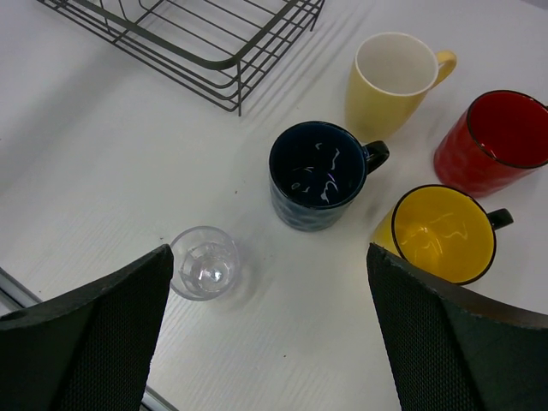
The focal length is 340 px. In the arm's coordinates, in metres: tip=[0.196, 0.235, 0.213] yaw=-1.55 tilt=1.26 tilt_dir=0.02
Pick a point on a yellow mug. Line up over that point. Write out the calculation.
Yellow mug: pixel (396, 68)
Spot straight below the gripper: (269, 304)
Error right in the picture ≈ 0.135 m
Error up in the picture ≈ 0.231 m
Picture right, in the arm's axes = (cos(yaw), sin(yaw)) = (cos(-1.55), sin(-1.55)) = (0.021, -1.000)
Picture up, in the arm's axes = (-sin(yaw), cos(yaw)) = (1.000, 0.021)
Move = error right × picture right + error up × picture up = 0.135 × (0.021, -1.000) + 0.231 × (1.000, 0.021) = (0.234, -0.130) m
New position = tip + move = (0.196, 0.235) + (0.234, -0.130) = (0.430, 0.105) m
Length of the move = √(0.234² + (-0.130)²) = 0.268 m
Lined up already (within 0.02 m)? 0.268 ≥ 0.02, so no
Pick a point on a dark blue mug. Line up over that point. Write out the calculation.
Dark blue mug: pixel (320, 166)
Spot straight below the gripper: (269, 304)
Error right in the picture ≈ 0.055 m
Error up in the picture ≈ 0.138 m
Picture right, in the arm's axes = (cos(yaw), sin(yaw)) = (cos(-1.55), sin(-1.55)) = (0.021, -1.000)
Picture up, in the arm's axes = (-sin(yaw), cos(yaw)) = (1.000, 0.021)
Move = error right × picture right + error up × picture up = 0.055 × (0.021, -1.000) + 0.138 × (1.000, 0.021) = (0.139, -0.052) m
New position = tip + move = (0.196, 0.235) + (0.139, -0.052) = (0.335, 0.183) m
Length of the move = √(0.139² + (-0.052)²) = 0.148 m
Lined up already (within 0.02 m)? 0.148 ≥ 0.02, so no
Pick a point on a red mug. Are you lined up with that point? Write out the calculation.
Red mug: pixel (495, 145)
Spot straight below the gripper: (269, 304)
Error right in the picture ≈ 0.257 m
Error up in the picture ≈ 0.170 m
Picture right, in the arm's axes = (cos(yaw), sin(yaw)) = (cos(-1.55), sin(-1.55)) = (0.021, -1.000)
Picture up, in the arm's axes = (-sin(yaw), cos(yaw)) = (1.000, 0.021)
Move = error right × picture right + error up × picture up = 0.257 × (0.021, -1.000) + 0.170 × (1.000, 0.021) = (0.175, -0.253) m
New position = tip + move = (0.196, 0.235) + (0.175, -0.253) = (0.371, -0.018) m
Length of the move = √(0.175² + (-0.253)²) = 0.308 m
Lined up (within 0.02 m)? 0.308 ≥ 0.02, so no
